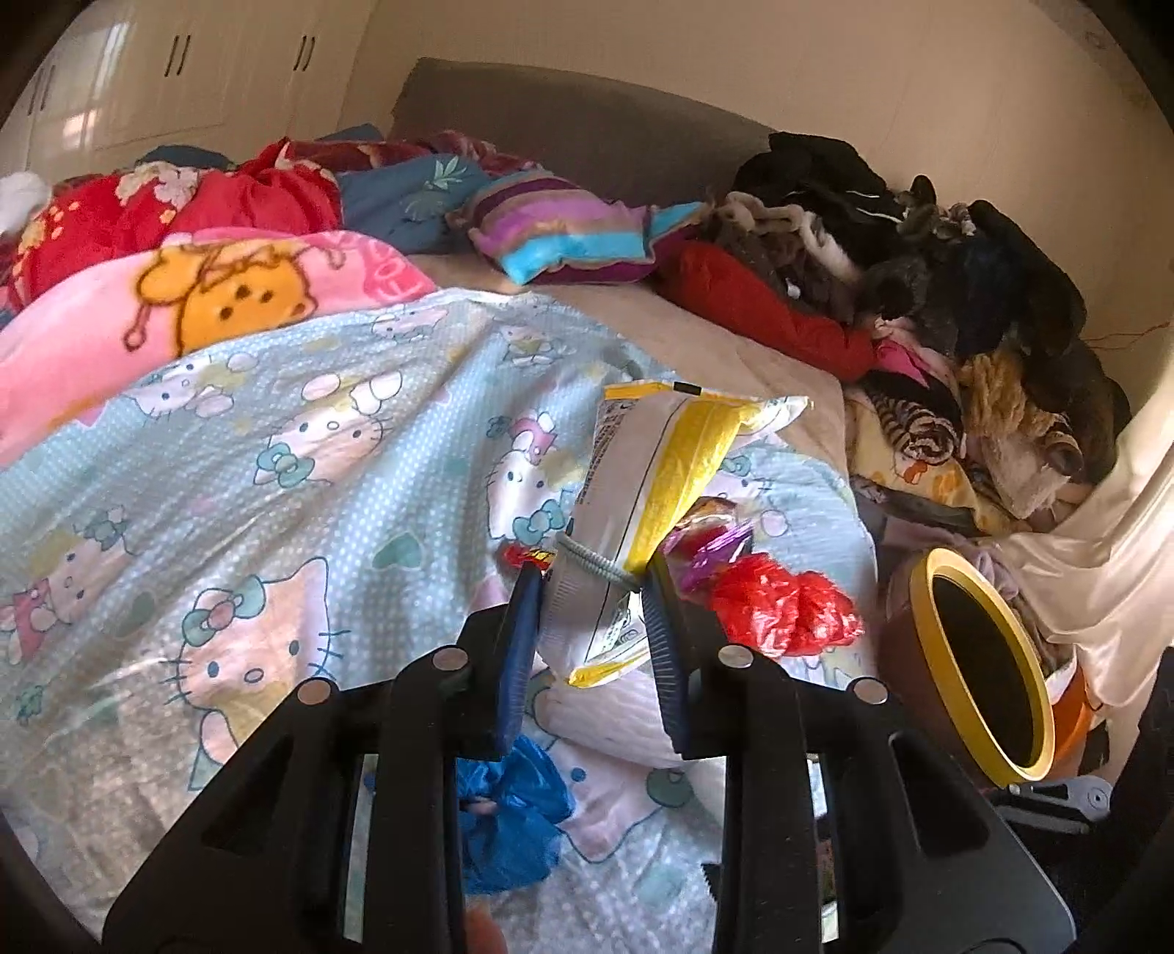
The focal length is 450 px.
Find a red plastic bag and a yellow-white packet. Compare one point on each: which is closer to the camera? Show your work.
Red plastic bag: pixel (772, 610), depth ≈ 21.3 cm
Yellow-white packet: pixel (662, 439), depth ≈ 11.7 cm
Compare the depths: 11.7 < 21.3
Closer to the camera: yellow-white packet
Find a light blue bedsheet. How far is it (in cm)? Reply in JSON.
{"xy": [307, 498], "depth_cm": 23.3}
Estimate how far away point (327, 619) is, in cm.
18.1
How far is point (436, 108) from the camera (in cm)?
143.6
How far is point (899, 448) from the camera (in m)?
0.83
